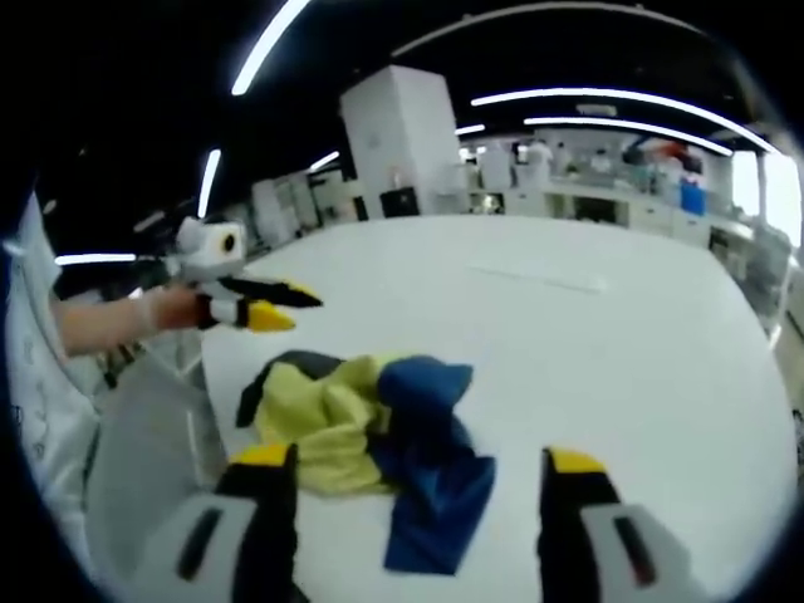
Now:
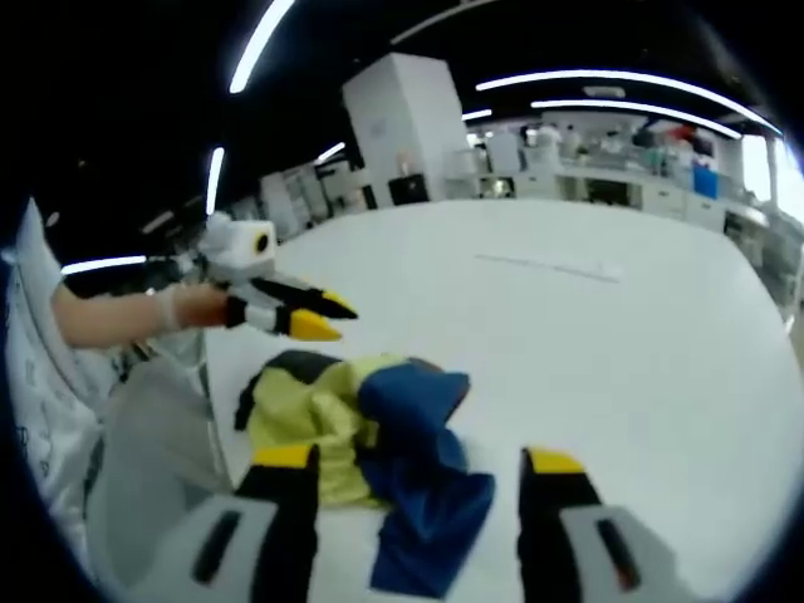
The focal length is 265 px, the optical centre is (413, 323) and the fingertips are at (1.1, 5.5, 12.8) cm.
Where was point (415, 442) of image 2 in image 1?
[428, 424]
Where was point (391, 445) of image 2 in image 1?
[403, 430]
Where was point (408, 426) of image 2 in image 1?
[423, 410]
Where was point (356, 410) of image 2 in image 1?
[370, 399]
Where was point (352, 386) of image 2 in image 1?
[370, 376]
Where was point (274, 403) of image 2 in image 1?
[284, 397]
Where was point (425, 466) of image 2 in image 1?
[437, 446]
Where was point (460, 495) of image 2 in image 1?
[466, 474]
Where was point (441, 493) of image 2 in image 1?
[449, 472]
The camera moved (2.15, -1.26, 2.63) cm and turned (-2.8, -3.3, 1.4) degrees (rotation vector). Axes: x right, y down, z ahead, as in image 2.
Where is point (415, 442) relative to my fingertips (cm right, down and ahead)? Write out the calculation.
In image 1: (428, 424)
Lens distortion: too large to triangulate
Depth ≈ 14.5 cm
Right of the camera ≈ 0.1 cm
Down from the camera ≈ 7.0 cm
From the fingertips = (right, down, depth) − fingertips = (0.1, 7.0, 14.5) − (1.1, 5.5, 12.8) = (-1.0, 1.5, 1.7) cm
Between the fingers? no
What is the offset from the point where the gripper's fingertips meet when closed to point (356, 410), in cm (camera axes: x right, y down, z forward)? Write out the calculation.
In image 1: (370, 399)
Lens distortion: small
Without the rotation = (370, 399) rotated by (2.8, 3.3, -1.4) degrees = (388, 385)
Shift in x = 388 − 356 = 32 px
Pixels from centre = 388 − 413 = -25 px
Depth = (focal length × move right − pixels from centre × move ahead) / shift = (265 × 2.15 − (-25) × 2.63) / 32 = (569.75 − (-65.75)) / 32 = 635.5 / 32 = 19.9 cm
Right of the camera ≈ -4.5 cm
Down from the camera ≈ 6.9 cm
From the fingertips = (right, down, depth) − fingertips = (-4.5, 6.9, 19.9) − (1.1, 5.5, 12.8) = (-5.6, 1.4, 7.1) cm
Between the fingers? no
